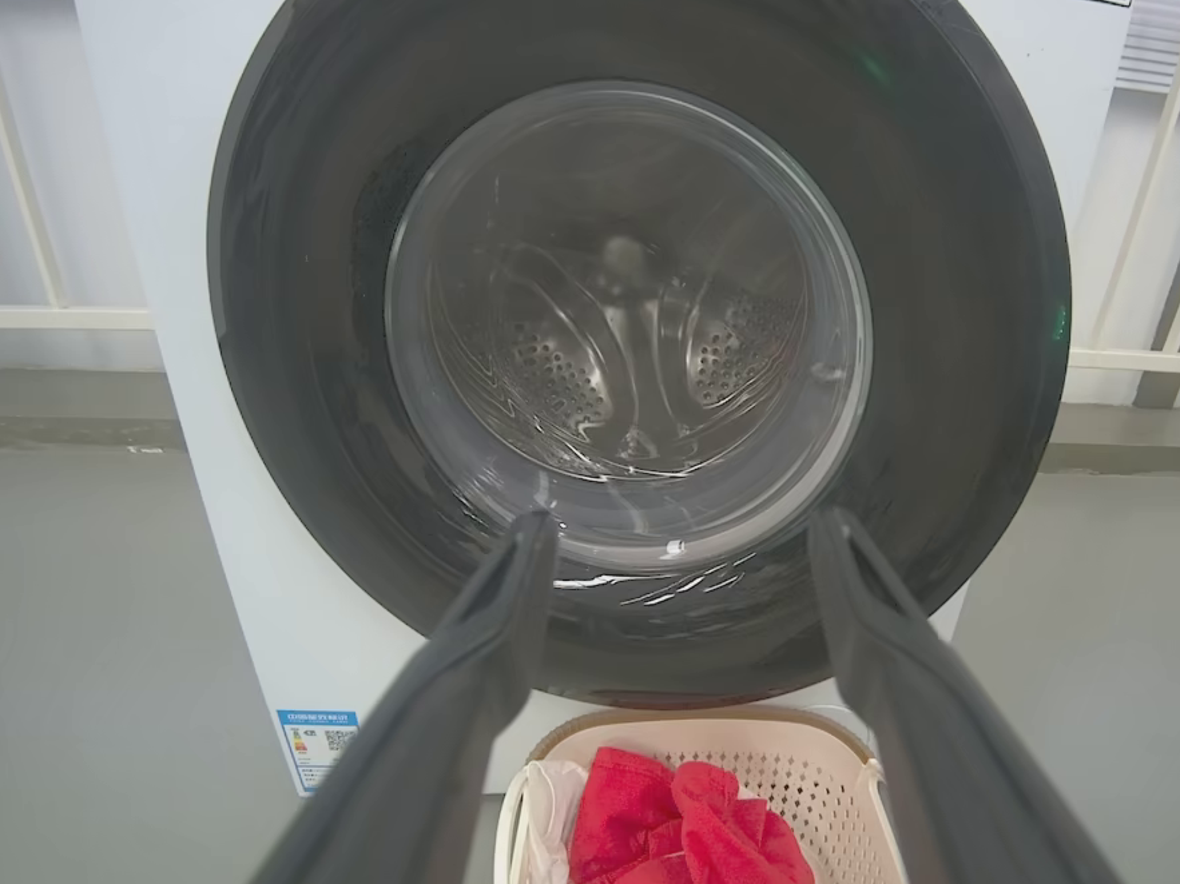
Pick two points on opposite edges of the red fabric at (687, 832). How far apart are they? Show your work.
Real span: about 17.4 cm
Opposite edges: (573, 832), (791, 832)
Span in the image = 791 - 573 = 218 px
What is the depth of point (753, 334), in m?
0.485
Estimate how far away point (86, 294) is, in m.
1.224
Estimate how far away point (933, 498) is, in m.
0.427
